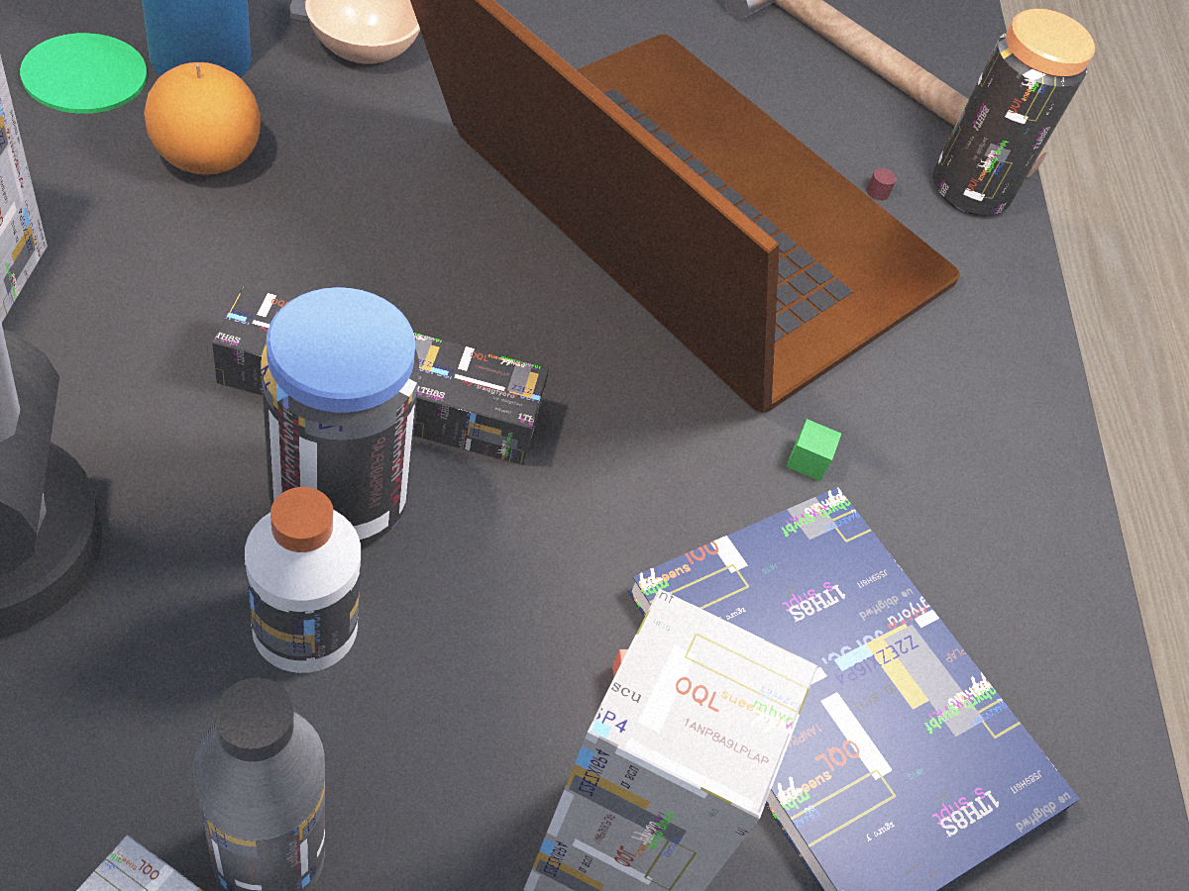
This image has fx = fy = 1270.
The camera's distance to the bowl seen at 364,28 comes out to 102 cm.
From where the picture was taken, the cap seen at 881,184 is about 100 cm away.
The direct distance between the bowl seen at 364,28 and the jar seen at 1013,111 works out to 51 cm.
